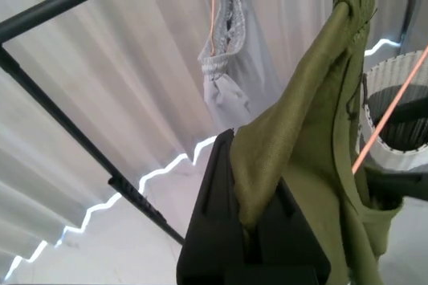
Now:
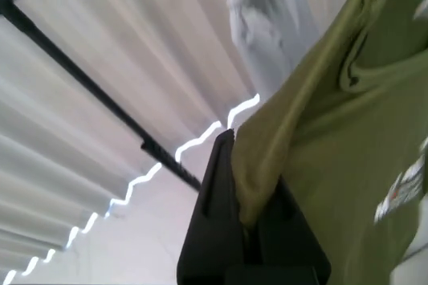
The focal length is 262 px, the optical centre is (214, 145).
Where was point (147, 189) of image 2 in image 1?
[105, 218]
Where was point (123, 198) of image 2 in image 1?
[79, 226]
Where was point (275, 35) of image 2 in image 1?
[242, 97]
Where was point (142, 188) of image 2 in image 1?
[100, 216]
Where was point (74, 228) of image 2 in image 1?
[17, 256]
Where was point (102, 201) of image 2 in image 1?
[55, 229]
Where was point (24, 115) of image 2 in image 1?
out of view
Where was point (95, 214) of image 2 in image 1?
[44, 242]
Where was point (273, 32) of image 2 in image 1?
[240, 94]
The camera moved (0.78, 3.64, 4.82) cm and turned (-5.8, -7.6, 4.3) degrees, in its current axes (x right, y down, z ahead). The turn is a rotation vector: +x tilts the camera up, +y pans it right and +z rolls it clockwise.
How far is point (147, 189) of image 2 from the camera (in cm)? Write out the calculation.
In image 1: (105, 218)
Lens distortion: small
With the camera's turn undone = (105, 218) rotated by (5.8, 7.6, -4.3) degrees = (150, 194)
Disparity in y = 194 - 189 = 5 px, too small to triangulate
Estimated depth ≈ 159.7 cm
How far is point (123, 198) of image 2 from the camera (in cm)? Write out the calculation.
In image 1: (79, 226)
Lens distortion: small
With the camera's turn undone = (79, 226) rotated by (5.8, 7.6, -4.3) degrees = (128, 202)
Disparity in x = 128 - 123 = 5 px, too small to triangulate
Estimated depth ≈ 164.4 cm
